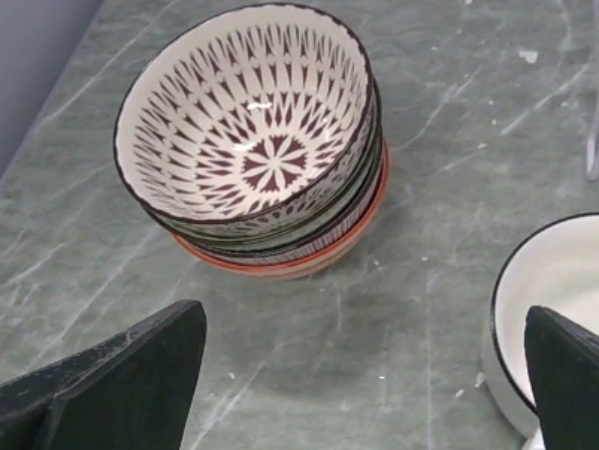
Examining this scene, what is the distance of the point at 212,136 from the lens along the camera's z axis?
29.9 centimetres

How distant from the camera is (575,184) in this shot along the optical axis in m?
0.323

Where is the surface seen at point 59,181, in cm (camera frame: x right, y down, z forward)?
(-15.2, -2.7, 39.4)

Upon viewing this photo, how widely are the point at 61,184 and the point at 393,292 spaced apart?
0.225m

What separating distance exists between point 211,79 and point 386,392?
17.6 centimetres

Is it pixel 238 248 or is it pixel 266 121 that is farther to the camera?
pixel 266 121

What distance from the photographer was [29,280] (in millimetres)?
359

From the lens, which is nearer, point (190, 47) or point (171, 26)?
point (190, 47)

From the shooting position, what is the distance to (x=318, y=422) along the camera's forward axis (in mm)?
283

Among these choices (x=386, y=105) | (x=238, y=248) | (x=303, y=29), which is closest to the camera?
(x=238, y=248)

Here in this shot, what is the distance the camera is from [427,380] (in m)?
0.283

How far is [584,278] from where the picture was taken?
28.0cm

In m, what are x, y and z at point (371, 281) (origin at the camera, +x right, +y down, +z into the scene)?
(0.040, 0.031, 0.316)

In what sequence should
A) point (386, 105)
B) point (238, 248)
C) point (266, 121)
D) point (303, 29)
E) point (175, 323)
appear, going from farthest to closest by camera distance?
point (386, 105)
point (266, 121)
point (303, 29)
point (238, 248)
point (175, 323)

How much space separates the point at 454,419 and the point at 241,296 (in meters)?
0.131

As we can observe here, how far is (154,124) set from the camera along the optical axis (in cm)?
28.1

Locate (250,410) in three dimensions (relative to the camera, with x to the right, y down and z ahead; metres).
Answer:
(-0.024, 0.092, 0.293)

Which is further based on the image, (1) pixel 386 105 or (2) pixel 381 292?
(1) pixel 386 105

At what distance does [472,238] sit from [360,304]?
7.3 cm

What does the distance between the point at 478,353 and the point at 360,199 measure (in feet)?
0.336

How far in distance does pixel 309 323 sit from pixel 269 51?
139mm

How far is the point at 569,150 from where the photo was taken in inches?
13.19

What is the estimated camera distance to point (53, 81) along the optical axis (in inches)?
18.68
